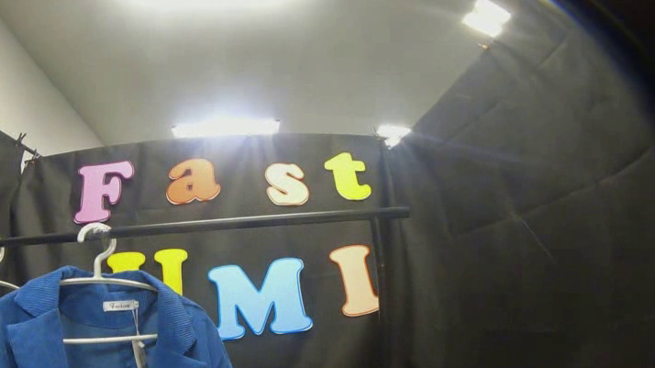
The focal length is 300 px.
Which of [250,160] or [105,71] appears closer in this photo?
[250,160]

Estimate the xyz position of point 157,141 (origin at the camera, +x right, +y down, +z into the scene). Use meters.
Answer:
(-0.778, -0.266, 1.227)

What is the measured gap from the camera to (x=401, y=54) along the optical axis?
2358 millimetres

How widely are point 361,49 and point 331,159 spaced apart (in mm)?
1502

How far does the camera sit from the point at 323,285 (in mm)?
1041

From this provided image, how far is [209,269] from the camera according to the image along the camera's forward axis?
0.975m

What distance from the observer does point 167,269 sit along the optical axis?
3.052 ft

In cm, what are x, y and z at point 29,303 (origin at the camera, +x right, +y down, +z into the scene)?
(-33.8, 14.1, 18.0)

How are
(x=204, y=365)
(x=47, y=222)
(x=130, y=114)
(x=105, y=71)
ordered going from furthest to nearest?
1. (x=130, y=114)
2. (x=105, y=71)
3. (x=47, y=222)
4. (x=204, y=365)

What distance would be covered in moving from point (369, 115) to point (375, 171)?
1.857 m

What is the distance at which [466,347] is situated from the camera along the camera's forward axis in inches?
28.63

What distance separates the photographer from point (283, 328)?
36.14 inches

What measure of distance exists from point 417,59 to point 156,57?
7.188 ft

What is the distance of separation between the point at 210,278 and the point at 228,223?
0.718m

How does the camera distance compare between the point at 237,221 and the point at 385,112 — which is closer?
the point at 237,221

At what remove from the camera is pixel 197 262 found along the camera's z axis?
0.977 m

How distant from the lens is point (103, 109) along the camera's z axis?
2146mm
